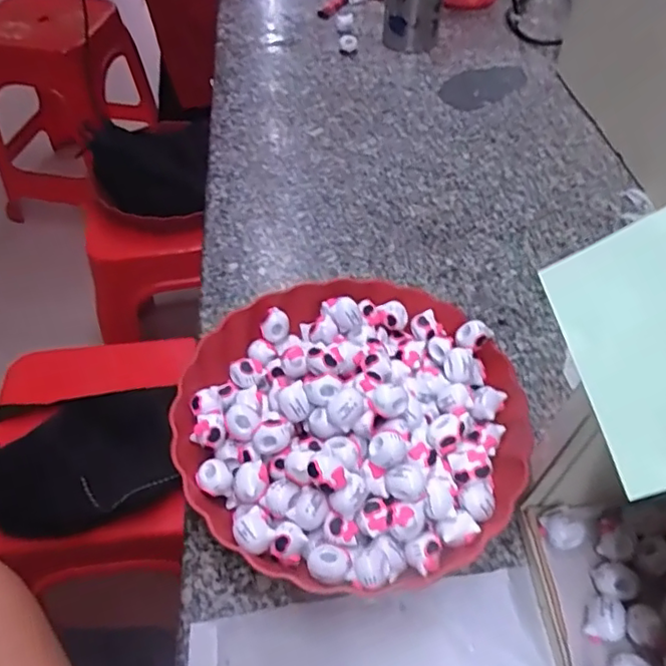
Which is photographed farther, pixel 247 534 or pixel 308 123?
pixel 308 123

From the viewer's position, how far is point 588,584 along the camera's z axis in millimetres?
371

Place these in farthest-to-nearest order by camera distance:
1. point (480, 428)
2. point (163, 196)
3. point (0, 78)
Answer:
point (0, 78)
point (163, 196)
point (480, 428)

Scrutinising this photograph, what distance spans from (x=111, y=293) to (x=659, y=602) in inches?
35.70

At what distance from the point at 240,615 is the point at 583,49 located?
3.012 ft

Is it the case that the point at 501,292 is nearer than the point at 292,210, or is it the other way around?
the point at 501,292

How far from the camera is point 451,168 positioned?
711mm

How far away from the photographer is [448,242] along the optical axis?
0.616m

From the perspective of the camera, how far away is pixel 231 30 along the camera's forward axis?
961 millimetres

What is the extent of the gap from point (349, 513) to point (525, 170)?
1.693ft

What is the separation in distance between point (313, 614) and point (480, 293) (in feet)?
1.087

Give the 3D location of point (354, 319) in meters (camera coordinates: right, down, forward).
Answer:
(0.017, -0.011, 0.467)

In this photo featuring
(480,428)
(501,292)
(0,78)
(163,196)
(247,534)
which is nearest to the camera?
(247,534)

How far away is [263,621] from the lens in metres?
0.368

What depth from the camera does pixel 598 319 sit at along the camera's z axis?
23.0cm

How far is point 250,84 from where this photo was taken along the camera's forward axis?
832 mm

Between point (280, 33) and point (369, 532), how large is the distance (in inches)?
34.61

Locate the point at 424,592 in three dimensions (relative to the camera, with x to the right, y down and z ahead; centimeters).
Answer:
(5.8, 16.4, 37.2)

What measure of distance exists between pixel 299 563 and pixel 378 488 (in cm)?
7.0

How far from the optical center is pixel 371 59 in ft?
2.959

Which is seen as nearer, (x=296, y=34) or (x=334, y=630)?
(x=334, y=630)

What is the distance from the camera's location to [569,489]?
1.334 feet

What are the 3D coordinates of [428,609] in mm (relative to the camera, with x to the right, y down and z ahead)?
(60, 173, 368)
